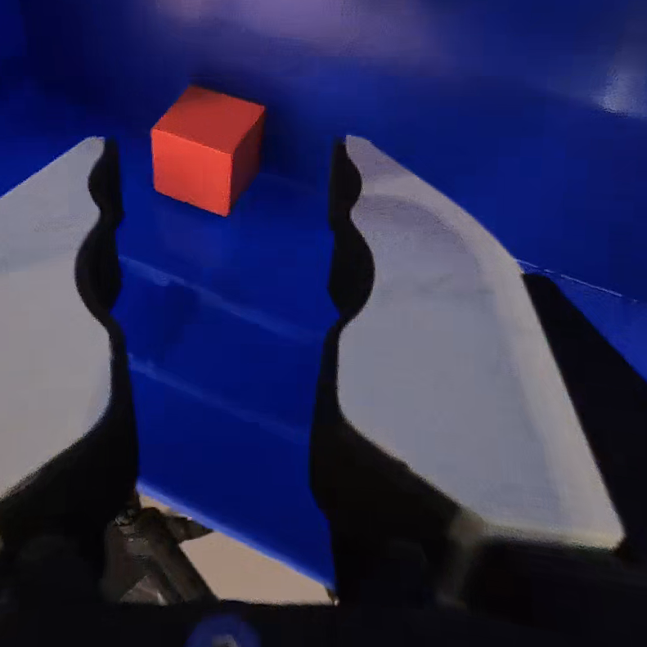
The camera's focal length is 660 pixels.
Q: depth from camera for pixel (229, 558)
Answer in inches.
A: Estimated at 24.9 inches.
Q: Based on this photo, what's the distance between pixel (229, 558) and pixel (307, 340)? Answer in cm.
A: Best guess: 50.0 centimetres.
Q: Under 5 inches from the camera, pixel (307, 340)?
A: no
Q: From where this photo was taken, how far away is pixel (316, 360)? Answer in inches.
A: I'd estimate 7.0 inches.
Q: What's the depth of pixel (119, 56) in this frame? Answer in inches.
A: About 7.4 inches from the camera.
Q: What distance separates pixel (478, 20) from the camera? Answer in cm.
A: I'd estimate 15.0 centimetres.
